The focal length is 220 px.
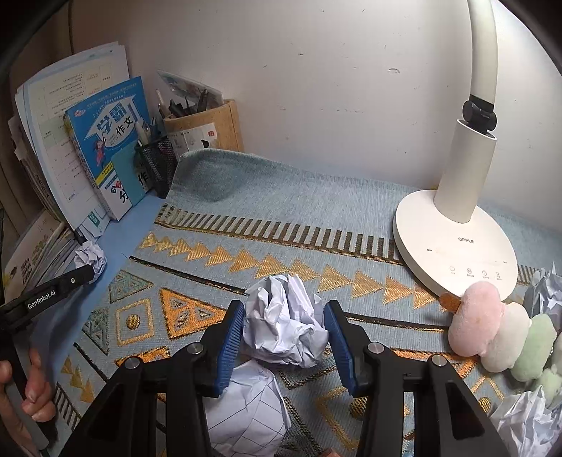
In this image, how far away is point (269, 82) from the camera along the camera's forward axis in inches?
8.78

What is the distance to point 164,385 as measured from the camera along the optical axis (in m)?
0.057

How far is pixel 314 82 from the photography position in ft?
0.682

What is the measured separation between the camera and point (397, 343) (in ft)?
0.385

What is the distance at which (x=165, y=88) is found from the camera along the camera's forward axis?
0.828 ft

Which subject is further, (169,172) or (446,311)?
(169,172)

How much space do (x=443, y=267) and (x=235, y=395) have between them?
0.559 ft

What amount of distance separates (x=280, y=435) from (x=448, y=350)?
0.124 metres

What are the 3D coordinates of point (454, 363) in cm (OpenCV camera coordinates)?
(12.1, 8.9, 9.4)

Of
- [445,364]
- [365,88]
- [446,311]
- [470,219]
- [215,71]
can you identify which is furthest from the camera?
[215,71]

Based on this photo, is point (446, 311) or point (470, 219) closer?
point (446, 311)

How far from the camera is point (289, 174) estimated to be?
27.5 centimetres

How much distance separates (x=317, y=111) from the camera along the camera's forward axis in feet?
0.754

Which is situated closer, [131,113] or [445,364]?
[445,364]

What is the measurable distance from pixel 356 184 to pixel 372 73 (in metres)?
0.138

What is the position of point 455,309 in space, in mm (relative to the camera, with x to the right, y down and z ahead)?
(118, 51, 105)

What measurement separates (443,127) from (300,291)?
238 mm

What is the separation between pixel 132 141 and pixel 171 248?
22.0 cm

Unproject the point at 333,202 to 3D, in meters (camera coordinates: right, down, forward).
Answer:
(0.058, -0.029, 0.237)

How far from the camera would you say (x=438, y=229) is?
16.7cm

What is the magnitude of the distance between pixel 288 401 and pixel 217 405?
46 mm

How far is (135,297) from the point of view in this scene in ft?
0.568

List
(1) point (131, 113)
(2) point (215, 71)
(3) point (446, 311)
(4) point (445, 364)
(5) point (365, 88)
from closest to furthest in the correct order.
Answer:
(4) point (445, 364)
(3) point (446, 311)
(5) point (365, 88)
(2) point (215, 71)
(1) point (131, 113)
